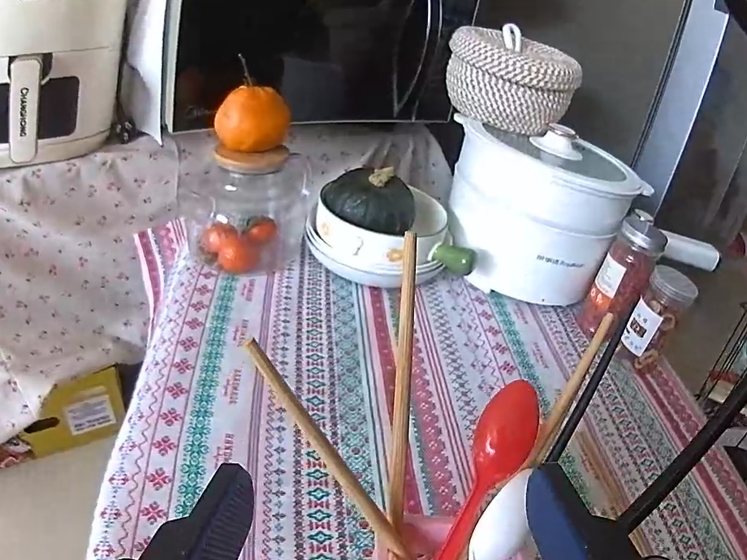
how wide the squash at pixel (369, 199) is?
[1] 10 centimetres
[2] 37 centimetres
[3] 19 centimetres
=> [1]
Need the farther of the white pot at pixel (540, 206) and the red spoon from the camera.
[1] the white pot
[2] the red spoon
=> [1]
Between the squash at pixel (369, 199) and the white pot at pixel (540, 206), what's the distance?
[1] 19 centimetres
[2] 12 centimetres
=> [1]
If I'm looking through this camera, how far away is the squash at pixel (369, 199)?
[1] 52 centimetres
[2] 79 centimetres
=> [1]
